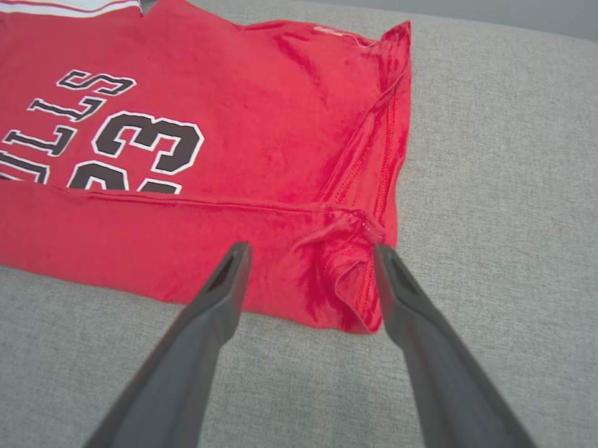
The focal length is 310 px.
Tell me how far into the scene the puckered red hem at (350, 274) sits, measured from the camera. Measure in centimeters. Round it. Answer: roughly 18 centimeters
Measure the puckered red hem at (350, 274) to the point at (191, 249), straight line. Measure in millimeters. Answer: roughly 100 millimeters
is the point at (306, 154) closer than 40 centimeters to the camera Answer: yes
